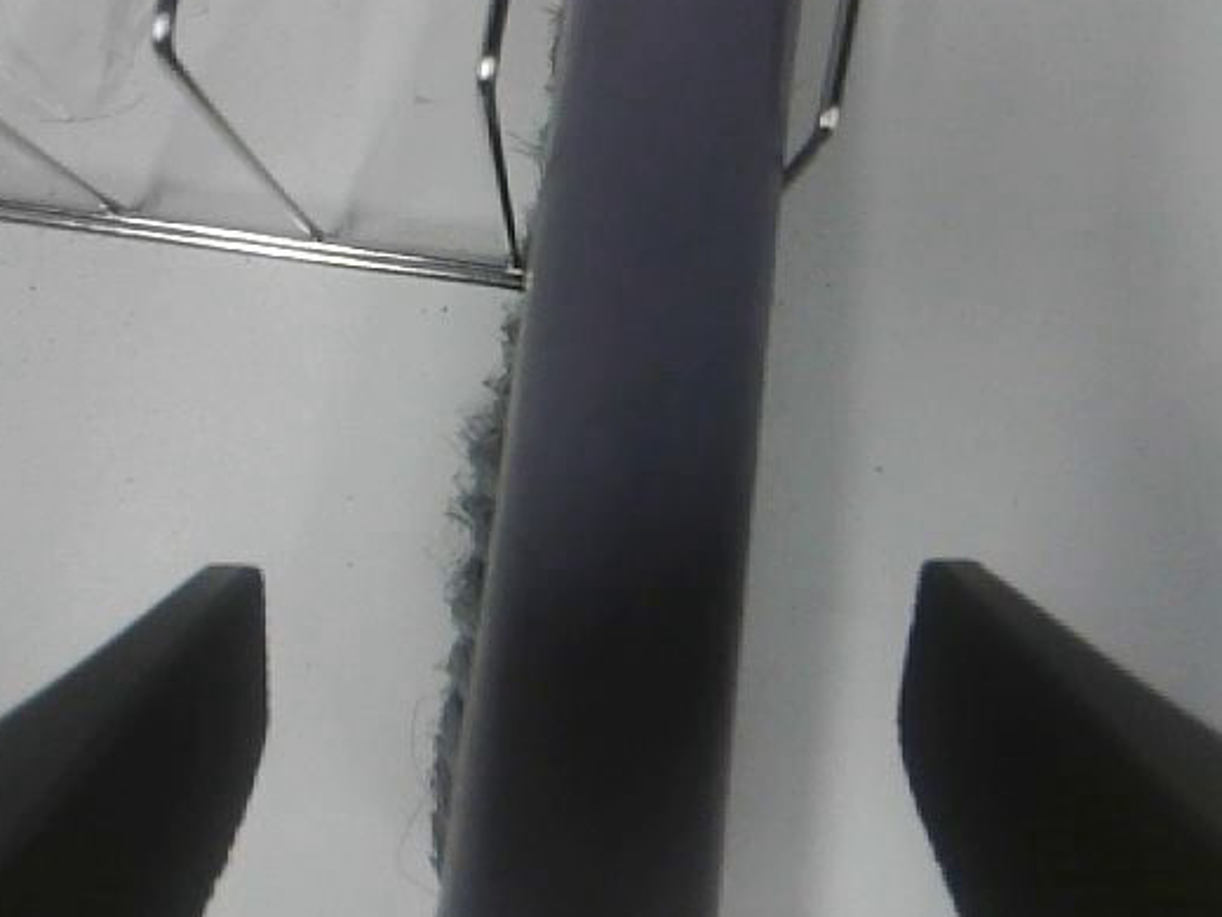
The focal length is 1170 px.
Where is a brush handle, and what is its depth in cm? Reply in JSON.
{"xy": [598, 715], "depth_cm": 12.5}
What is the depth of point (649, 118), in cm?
13.8
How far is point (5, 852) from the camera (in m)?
0.069
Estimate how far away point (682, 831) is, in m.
0.124
